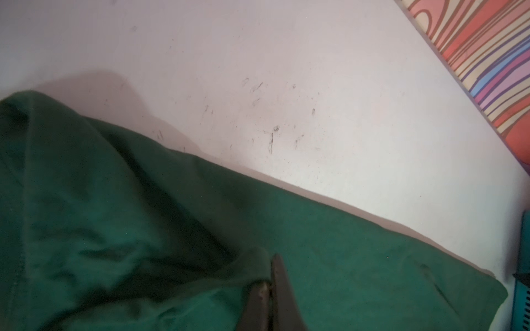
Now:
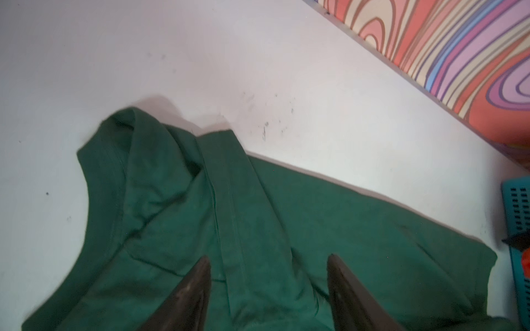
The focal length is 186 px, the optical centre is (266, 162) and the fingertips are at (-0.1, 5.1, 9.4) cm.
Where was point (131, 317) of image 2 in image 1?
out of view
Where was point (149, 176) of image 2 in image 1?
[75, 215]
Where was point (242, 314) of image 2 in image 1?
out of view
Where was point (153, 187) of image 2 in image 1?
[84, 232]
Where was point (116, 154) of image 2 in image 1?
[8, 174]
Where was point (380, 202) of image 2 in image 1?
[404, 240]
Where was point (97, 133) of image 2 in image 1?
out of view
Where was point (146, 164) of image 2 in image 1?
[66, 198]
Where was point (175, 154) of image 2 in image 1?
[122, 180]
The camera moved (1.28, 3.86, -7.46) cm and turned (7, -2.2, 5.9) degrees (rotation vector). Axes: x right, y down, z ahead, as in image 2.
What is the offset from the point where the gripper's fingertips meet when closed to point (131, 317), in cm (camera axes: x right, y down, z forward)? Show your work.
Match in image 1: out of view, so can't triangulate
Depth by eye: about 17.0 cm
Right of the camera: about -12.4 cm
Down from the camera: about 13.3 cm
Offset = (right, down, depth) - fingertips = (-12.4, 13.3, 17.0) - (-0.1, 5.1, 9.4) = (-12.3, 8.2, 7.6) cm
If I closed now, would that point be between the fingertips? no
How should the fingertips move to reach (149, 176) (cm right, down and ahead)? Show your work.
Match in image 1: (75, 215)
Lens distortion: small
With the camera's turn undone = (75, 215) rotated by (-7, 2.2, -5.9) degrees = (88, 258)
Disparity in y = 258 - 176 = 82 px
Pixels from centre = 258 - 162 = 96 px
Depth = (focal length * move down - pixels from centre * move ahead) / disparity = (186 * 3.86 - 96 * (-7.46)) / 82 = (717.96 - (-716.16)) / 82 = 1434.12 / 82 = 17.5 cm
Right of the camera = (x - centre x) * depth / focal length = (149 - 266) * 17.5 / 186 = -11.0 cm
Down from the camera = (y - centre y) * depth / focal length = (176 - 162) * 17.5 / 186 = 1.3 cm
Offset = (right, down, depth) - fingertips = (-11.0, 1.3, 17.5) - (-0.1, 5.1, 9.4) = (-10.9, -3.8, 8.1) cm
If I closed now, would that point be between the fingertips? no
